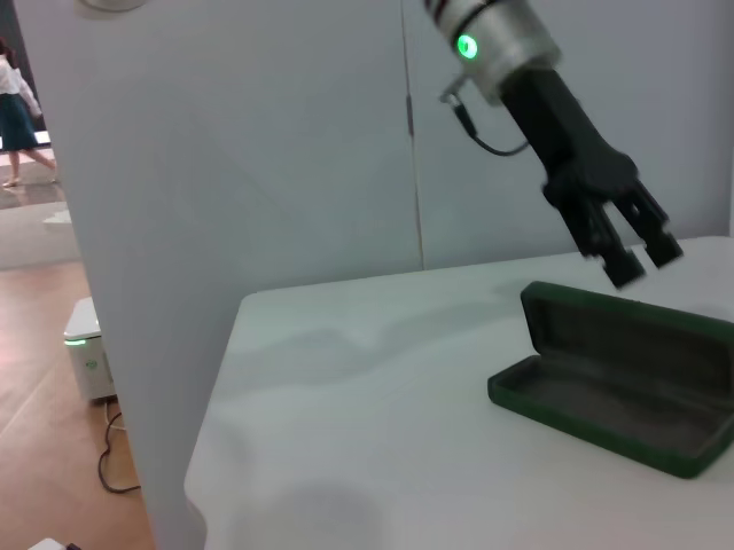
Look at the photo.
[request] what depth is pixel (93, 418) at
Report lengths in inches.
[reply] About 86.0 in.
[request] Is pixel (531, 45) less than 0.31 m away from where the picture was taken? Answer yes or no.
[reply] No.
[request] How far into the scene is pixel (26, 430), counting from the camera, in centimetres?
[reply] That's 215.5 cm.
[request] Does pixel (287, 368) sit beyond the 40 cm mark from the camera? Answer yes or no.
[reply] Yes.
